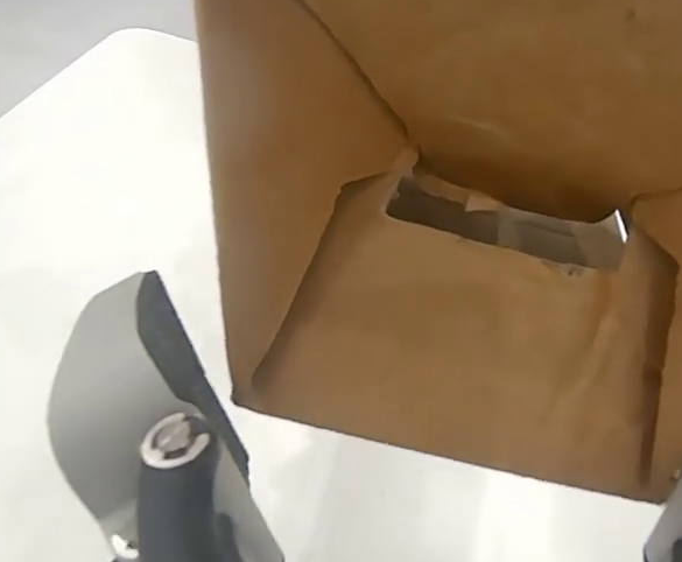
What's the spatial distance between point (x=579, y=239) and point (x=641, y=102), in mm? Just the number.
32
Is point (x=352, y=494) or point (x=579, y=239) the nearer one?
point (x=579, y=239)
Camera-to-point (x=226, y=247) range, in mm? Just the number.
81
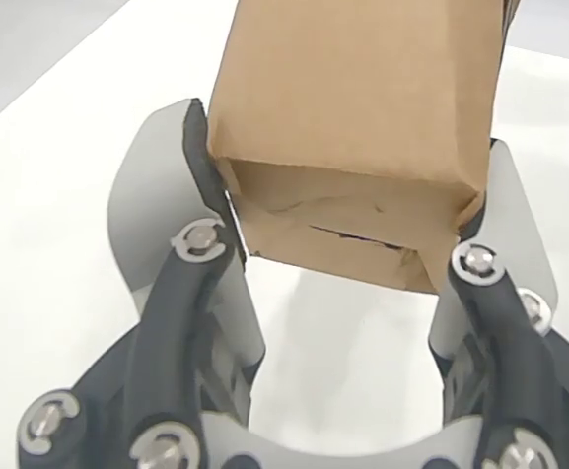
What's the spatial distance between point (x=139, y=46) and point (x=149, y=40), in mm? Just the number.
15
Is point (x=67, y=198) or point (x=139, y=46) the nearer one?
point (x=67, y=198)
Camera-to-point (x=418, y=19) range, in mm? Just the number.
104
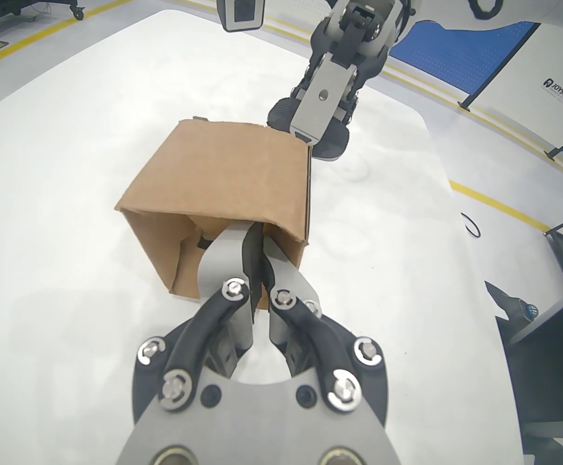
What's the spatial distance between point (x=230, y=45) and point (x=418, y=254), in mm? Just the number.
468
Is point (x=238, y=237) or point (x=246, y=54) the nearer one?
point (x=238, y=237)
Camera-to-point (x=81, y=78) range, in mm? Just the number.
240
